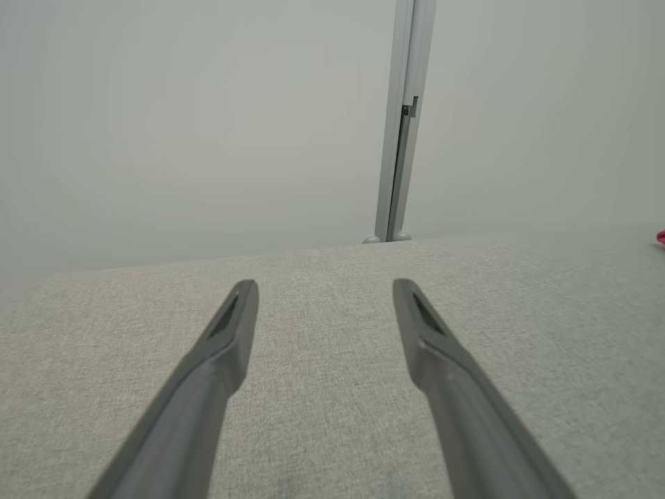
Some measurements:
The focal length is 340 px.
Estimate the distance that separates the spot at (612, 258) and the metal post at (402, 118).
roughly 38.0 centimetres
which is deeper the spot at (612, 258) or the metal post at (402, 118)
The metal post at (402, 118) is the farther one.
Depth of the spot at (148, 267) from the viewer?
It's 34.5 centimetres away.
What depth does the camera see the spot at (640, 318) at?
25.7 centimetres or so.
